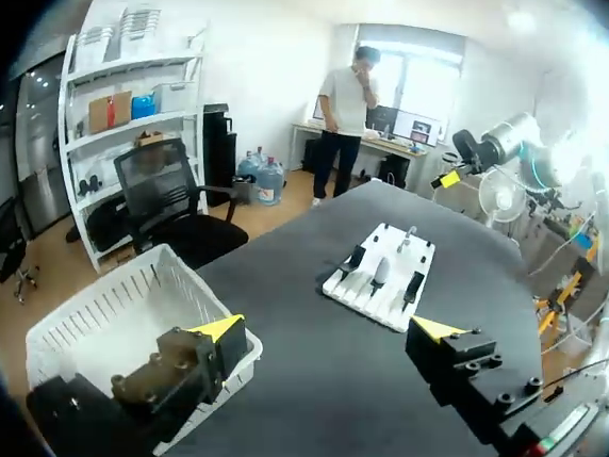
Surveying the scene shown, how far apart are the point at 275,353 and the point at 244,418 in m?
0.100

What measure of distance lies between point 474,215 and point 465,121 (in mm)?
1187

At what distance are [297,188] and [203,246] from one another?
185.2cm

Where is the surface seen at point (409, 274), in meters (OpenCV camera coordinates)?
(0.204, 0.089, 0.399)

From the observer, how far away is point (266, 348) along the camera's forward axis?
261 mm

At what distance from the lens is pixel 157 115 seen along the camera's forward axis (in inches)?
46.18

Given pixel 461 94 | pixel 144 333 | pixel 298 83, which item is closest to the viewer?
pixel 144 333

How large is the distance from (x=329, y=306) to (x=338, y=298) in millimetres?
19

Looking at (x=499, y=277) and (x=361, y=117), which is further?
(x=361, y=117)

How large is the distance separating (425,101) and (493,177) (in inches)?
78.33

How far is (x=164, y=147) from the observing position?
0.995 meters

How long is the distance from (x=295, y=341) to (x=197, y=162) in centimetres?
182.1

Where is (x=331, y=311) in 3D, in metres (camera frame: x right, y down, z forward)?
(0.040, 0.127, 0.325)

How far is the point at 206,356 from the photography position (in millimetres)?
66

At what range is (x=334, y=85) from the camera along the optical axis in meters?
1.569

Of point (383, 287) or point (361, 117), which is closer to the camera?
point (383, 287)

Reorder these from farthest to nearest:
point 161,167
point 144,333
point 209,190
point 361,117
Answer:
point 361,117, point 209,190, point 161,167, point 144,333

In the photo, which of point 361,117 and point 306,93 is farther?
point 306,93

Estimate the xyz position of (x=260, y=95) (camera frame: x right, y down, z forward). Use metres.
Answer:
(-0.546, -1.552, 2.258)

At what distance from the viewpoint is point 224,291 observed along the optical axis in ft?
1.116

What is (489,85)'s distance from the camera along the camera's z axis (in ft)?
5.160

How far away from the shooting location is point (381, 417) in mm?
178

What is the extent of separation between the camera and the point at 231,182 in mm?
2131
